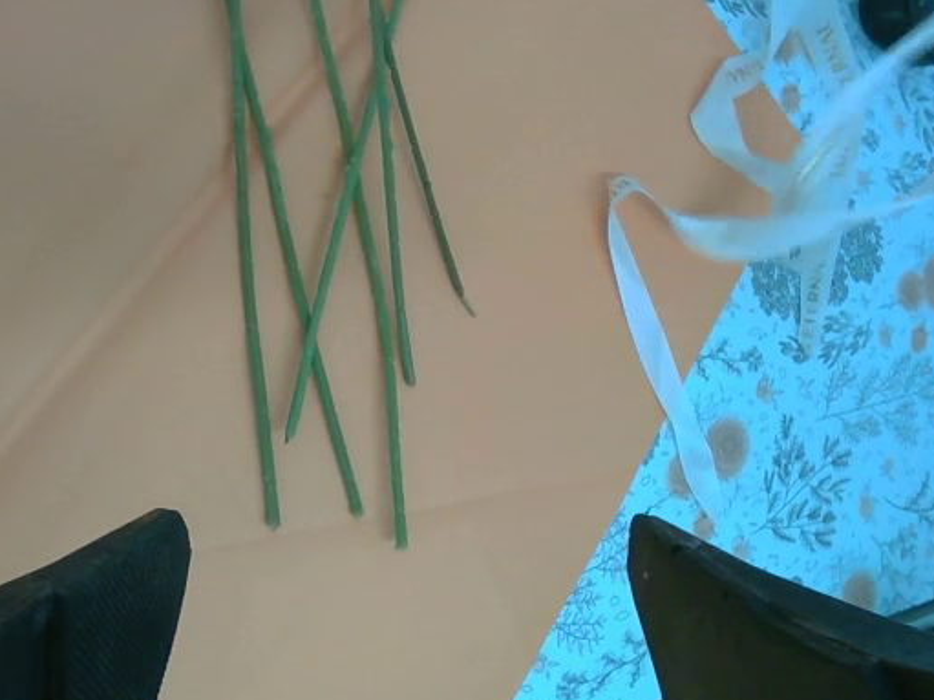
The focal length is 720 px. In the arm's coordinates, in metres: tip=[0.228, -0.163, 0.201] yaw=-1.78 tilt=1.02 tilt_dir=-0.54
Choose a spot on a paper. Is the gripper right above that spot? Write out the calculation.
Paper: at (346, 673)
Where the gripper would land: (211, 504)
Offset right in the image ≈ 0.067 m
Offset up in the image ≈ -0.083 m
Image right, in the arm's axes = (cos(yaw), sin(yaw)) = (cos(-1.78), sin(-1.78)) = (-0.208, -0.978)
Image up, in the arm's axes = (-sin(yaw), cos(yaw)) = (0.978, -0.208)
Move = offset right × image right + offset up × image up = 0.067 × (-0.208, -0.978) + (-0.083) × (0.978, -0.208) = (-0.095, -0.048) m
Target = tip + move = (0.228, -0.163) + (-0.095, -0.048) = (0.133, -0.211) m
Length of the move = √((-0.095)² + (-0.048)²) = 0.106 m
Lined up (within 0.02 m)? 0.106 ≥ 0.02, so no
